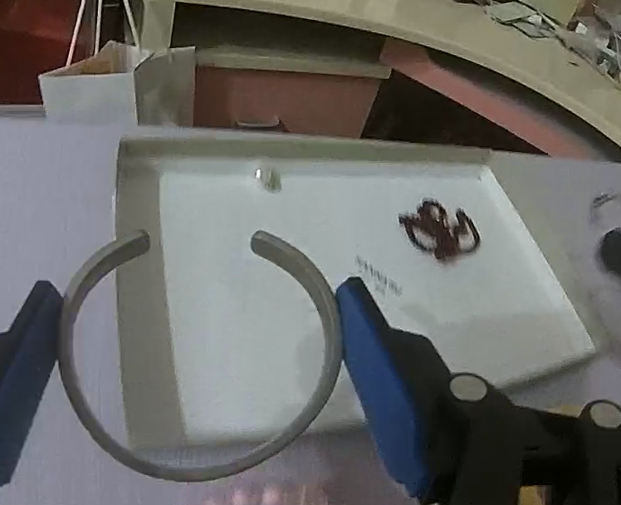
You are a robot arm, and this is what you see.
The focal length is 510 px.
farther item, the spot at (387, 301) vs the spot at (595, 67):
the spot at (595, 67)
estimated depth of the spot at (393, 13):
67.0 centimeters
3D distance between the spot at (218, 50) and the spot at (595, 67):
68.6 centimeters
the spot at (579, 220) z-depth:
42.5 centimeters
